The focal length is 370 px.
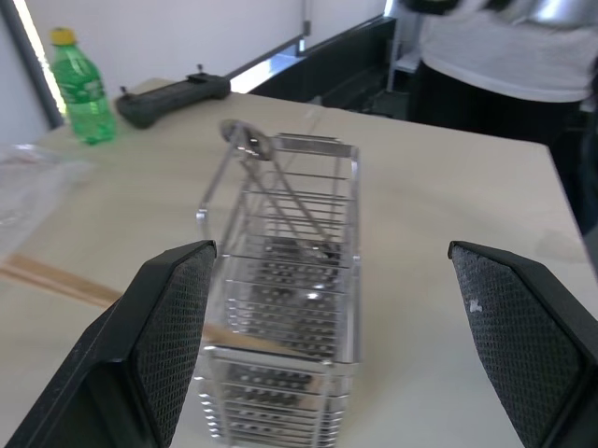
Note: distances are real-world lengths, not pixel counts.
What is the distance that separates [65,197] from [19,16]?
0.517m

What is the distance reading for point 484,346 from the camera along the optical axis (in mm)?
86

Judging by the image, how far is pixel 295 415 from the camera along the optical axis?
0.222 metres

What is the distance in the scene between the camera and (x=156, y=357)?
0.213 ft

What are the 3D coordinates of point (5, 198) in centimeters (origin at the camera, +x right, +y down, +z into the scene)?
(-36.5, -3.3, 45.2)

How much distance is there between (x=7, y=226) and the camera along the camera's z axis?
41.8cm

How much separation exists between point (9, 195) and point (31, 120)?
0.447 metres

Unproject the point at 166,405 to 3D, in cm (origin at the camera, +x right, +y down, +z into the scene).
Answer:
(-2.5, 3.4, 6.9)

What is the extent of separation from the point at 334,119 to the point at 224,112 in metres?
0.215

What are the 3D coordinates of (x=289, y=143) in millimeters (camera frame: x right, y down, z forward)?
(-8, -69, 311)

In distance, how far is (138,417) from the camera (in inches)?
2.45

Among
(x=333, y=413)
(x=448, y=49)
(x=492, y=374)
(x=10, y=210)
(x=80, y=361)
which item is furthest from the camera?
(x=448, y=49)

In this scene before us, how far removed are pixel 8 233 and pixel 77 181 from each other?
0.111m

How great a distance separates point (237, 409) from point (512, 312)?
0.646 ft

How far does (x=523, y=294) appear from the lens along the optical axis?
7.1 cm

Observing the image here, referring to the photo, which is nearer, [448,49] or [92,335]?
[92,335]

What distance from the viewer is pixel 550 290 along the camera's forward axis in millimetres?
70

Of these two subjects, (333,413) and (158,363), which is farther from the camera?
(333,413)

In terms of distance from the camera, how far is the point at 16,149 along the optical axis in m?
0.500

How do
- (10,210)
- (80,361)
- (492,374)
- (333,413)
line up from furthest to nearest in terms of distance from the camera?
(10,210) > (333,413) > (492,374) > (80,361)

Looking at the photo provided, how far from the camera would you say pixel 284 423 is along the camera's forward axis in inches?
9.13

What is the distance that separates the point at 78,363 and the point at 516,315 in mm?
80

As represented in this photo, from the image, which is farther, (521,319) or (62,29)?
(62,29)
